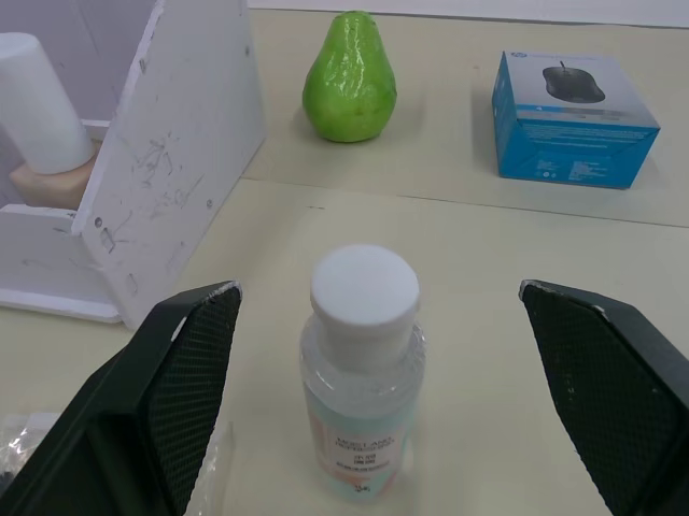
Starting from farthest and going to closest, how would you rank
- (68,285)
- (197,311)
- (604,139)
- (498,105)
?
1. (498,105)
2. (604,139)
3. (68,285)
4. (197,311)

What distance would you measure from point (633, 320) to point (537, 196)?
222 millimetres

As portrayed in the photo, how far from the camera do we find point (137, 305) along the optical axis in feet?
0.623

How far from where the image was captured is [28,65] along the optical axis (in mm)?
138

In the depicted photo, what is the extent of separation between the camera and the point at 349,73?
282 mm

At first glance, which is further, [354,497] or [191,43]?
[191,43]

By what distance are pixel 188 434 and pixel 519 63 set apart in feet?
1.109

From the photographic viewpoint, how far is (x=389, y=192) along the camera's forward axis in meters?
0.280

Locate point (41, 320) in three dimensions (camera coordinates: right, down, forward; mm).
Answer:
(-149, 32, 205)

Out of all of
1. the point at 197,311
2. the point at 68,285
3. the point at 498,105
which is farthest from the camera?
the point at 498,105

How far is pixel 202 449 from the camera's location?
7.7 cm

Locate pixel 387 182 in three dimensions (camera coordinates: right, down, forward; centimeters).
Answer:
(2.9, -5.0, 28.9)

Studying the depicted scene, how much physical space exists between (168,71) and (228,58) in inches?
2.65

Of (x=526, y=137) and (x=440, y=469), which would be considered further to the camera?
(x=526, y=137)

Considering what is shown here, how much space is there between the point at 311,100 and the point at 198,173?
0.345ft

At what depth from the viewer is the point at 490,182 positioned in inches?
11.31

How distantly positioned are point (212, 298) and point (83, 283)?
126mm

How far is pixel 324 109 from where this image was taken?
0.289 metres

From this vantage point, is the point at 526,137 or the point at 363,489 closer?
the point at 363,489

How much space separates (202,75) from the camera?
8.61 inches

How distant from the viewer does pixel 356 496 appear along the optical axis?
0.145 m

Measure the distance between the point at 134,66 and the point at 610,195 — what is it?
0.284 m

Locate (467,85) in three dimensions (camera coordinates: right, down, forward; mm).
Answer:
(115, -160, 396)
